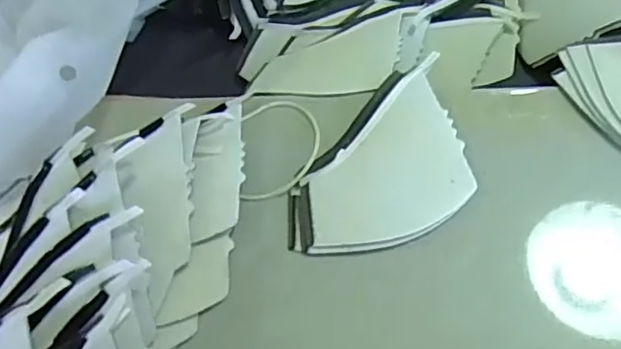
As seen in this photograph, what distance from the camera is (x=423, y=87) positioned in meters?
0.273

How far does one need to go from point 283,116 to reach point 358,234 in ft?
0.241

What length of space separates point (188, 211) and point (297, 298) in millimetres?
60

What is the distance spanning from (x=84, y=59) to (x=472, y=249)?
0.608ft

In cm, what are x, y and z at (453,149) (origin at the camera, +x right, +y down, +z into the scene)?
(6.5, -1.2, 25.7)

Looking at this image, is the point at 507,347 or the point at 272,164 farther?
the point at 272,164

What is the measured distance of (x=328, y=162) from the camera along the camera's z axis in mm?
262

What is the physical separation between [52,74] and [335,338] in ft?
0.527

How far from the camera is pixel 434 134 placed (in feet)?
0.855

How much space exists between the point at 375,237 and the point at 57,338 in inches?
4.99

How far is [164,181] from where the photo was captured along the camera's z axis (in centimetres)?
24.8

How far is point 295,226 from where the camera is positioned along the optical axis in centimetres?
25.3

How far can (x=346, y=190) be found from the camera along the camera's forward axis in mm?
252

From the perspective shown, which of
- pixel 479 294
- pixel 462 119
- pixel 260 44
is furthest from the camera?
pixel 260 44

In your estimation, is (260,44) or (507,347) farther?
(260,44)

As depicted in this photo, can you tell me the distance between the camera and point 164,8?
14.57 inches

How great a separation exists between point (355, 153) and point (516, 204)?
2.90 inches

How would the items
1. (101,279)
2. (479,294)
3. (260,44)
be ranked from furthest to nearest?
(260,44), (479,294), (101,279)

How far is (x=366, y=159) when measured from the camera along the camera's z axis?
0.258 meters

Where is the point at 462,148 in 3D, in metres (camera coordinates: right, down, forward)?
(0.069, -0.012, 0.257)

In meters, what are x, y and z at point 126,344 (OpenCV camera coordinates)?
(-0.065, 0.060, 0.204)

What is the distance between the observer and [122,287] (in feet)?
0.678
